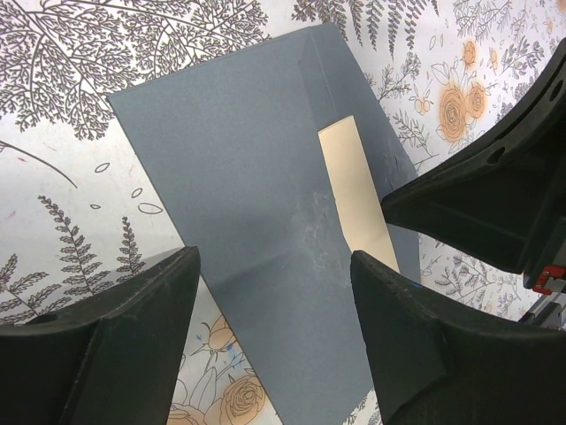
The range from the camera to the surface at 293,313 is 18.8 cm.
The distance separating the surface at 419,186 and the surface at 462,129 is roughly 12.6 cm.
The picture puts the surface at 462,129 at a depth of 28.2 cm.
